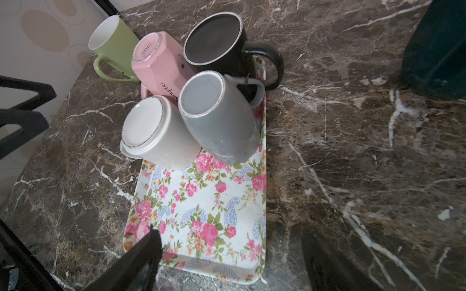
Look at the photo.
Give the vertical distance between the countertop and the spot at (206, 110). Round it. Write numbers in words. eleven centimetres
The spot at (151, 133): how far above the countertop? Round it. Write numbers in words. nine centimetres
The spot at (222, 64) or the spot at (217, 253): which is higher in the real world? the spot at (222, 64)
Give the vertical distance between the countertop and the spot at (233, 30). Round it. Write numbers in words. ten centimetres
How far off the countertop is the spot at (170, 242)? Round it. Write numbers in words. zero centimetres
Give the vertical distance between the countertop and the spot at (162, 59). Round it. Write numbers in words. eleven centimetres
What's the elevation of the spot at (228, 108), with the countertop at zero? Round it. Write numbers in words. nine centimetres
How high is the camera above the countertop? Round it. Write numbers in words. twenty-two centimetres
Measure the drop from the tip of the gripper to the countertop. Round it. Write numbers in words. twelve centimetres
